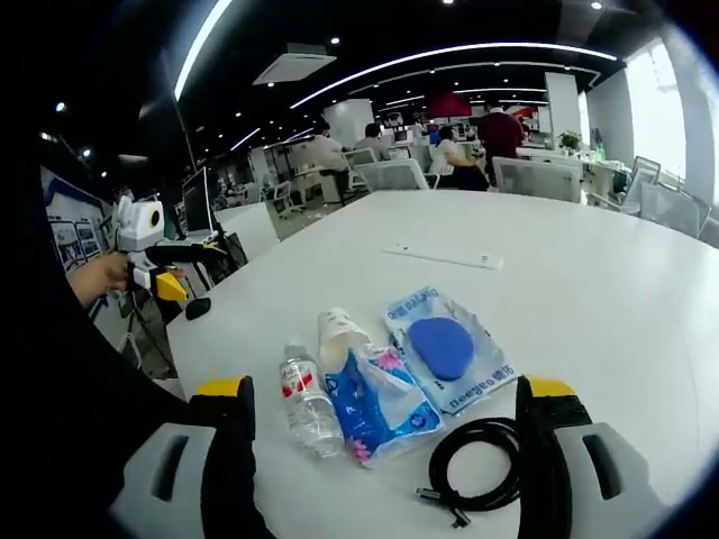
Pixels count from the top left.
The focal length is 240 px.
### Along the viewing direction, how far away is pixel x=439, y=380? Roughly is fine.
Roughly 270 millimetres.

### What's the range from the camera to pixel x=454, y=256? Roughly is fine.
Looks like 547 millimetres.

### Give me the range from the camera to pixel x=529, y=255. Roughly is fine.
489 millimetres.

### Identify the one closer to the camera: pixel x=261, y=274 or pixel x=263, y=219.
I'd say pixel x=261, y=274.

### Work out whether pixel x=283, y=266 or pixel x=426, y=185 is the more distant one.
The farther one is pixel x=426, y=185.

